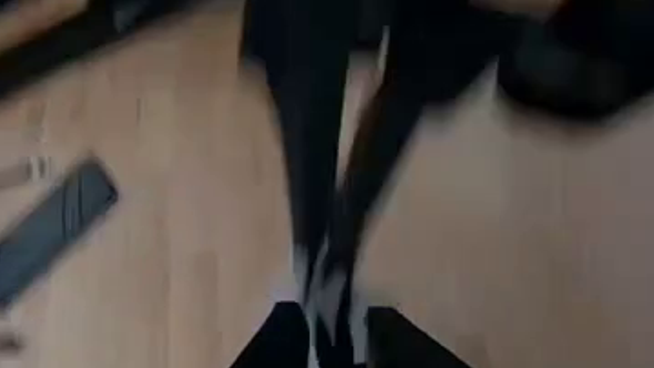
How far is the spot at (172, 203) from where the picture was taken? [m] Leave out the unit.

0.499

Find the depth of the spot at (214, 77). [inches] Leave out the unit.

22.2

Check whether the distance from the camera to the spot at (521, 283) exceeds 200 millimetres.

Yes

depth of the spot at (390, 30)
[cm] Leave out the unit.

18.4

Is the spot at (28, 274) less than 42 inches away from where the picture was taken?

Yes

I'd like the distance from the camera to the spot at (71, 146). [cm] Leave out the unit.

59.4

